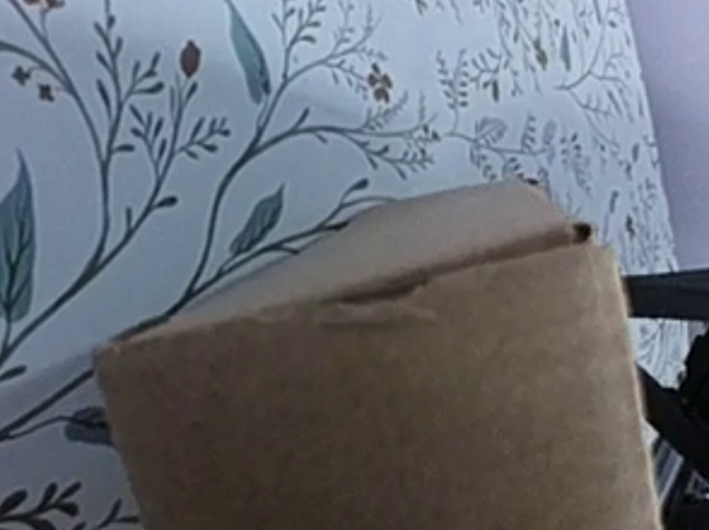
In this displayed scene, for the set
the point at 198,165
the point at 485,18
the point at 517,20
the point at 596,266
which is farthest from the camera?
the point at 517,20

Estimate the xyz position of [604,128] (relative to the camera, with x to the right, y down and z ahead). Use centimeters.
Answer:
(16.0, -8.8, 50.8)

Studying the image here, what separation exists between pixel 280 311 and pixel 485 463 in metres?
0.023

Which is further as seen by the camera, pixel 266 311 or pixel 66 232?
pixel 66 232

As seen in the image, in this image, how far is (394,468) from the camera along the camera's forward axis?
74 millimetres

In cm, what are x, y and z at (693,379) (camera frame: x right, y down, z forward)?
(11.1, 3.7, 25.1)

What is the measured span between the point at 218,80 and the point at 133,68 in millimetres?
29

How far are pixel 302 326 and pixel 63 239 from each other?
0.099 meters

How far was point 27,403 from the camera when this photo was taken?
145mm

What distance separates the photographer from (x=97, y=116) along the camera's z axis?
16.8 centimetres

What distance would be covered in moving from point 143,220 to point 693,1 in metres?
0.626

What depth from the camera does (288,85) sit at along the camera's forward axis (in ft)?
0.745

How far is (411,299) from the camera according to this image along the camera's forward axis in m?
0.073

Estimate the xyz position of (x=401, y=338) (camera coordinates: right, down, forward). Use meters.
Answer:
(0.004, 0.007, 0.073)

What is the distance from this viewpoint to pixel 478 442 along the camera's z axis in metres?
0.073

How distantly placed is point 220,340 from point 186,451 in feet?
0.038

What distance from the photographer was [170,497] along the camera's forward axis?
77 mm

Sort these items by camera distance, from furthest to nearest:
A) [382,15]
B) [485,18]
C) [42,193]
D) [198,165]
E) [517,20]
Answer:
[517,20] > [485,18] > [382,15] > [198,165] > [42,193]

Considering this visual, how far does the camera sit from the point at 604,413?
72mm

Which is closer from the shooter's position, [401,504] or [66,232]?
[401,504]

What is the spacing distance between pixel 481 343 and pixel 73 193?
11.3 centimetres

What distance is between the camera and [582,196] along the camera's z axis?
17.41 inches

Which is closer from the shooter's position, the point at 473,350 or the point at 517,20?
the point at 473,350
